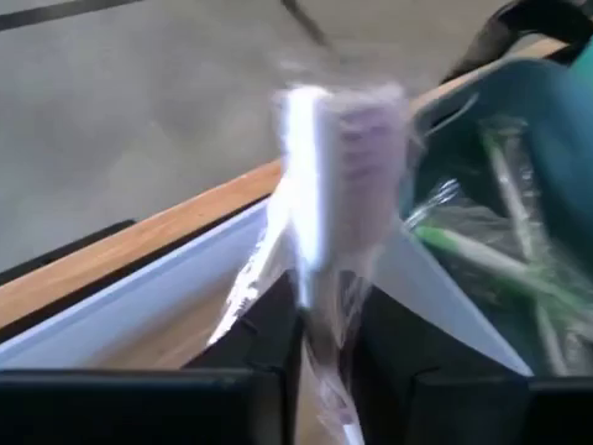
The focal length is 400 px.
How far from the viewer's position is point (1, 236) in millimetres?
1016

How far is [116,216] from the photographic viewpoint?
1.116 metres

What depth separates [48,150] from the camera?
1.152 meters

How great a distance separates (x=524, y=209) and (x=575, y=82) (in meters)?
0.075

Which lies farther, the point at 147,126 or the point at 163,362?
the point at 147,126

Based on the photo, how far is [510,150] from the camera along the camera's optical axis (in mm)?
247

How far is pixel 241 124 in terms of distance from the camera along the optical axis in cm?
137.1

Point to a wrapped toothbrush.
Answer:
(331,186)

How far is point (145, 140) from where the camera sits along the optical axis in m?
1.247

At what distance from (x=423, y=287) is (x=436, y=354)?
113 millimetres

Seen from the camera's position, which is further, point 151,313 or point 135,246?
point 135,246

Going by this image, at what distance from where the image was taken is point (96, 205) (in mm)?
1115

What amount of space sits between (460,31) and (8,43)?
191.1 cm

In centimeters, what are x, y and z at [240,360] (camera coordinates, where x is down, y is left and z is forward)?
(2.1, 0.9, 6.1)

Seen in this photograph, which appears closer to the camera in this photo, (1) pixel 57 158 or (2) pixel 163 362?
(2) pixel 163 362

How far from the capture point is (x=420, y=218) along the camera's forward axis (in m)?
0.167

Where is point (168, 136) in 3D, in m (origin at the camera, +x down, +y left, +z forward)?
(-0.277, 0.413, 1.277)

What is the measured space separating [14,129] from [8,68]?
246 mm
